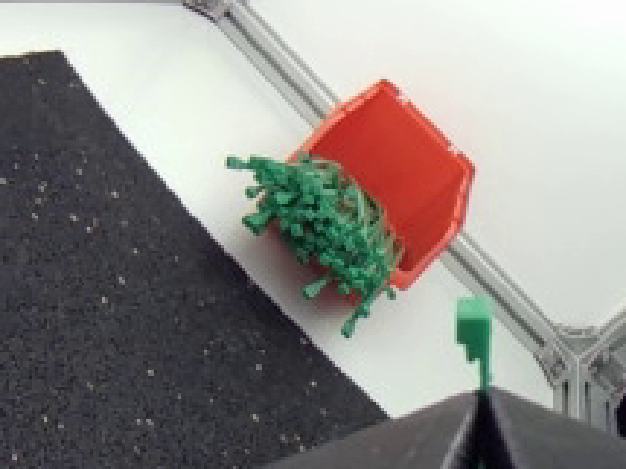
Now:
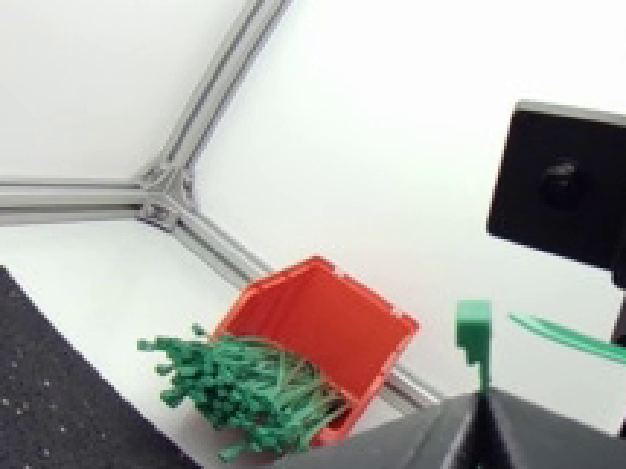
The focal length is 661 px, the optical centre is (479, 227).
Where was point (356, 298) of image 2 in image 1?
[418, 130]
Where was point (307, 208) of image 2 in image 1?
[368, 29]
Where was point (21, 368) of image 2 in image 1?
[87, 176]
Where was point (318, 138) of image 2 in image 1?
out of view
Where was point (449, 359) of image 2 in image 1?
[483, 204]
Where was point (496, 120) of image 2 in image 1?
out of view
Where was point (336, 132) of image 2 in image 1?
out of view
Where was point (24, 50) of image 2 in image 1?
out of view
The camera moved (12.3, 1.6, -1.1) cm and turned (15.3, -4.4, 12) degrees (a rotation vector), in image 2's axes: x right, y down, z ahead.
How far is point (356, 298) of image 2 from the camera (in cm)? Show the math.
Match in image 1: (418, 130)
Lens distortion: small
Without the rotation = (418, 130) rotated by (-15.3, 4.4, -12) degrees = (469, 316)
Shift in x = 469 − 356 = 113 px
Pixels from centre = 469 − 479 = -10 px
Depth = (focal length × move right − pixels from centre × move ahead) ÷ shift = (661 × 12.3 − (-10) × (-1.1)) ÷ 113 = (8130.3 − 11) ÷ 113 = 8119.3 ÷ 113 = 71.9 cm
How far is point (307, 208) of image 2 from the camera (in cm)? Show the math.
Match in image 1: (368, 29)
Lens distortion: too large to triangulate
Estimated depth ≈ 84.9 cm
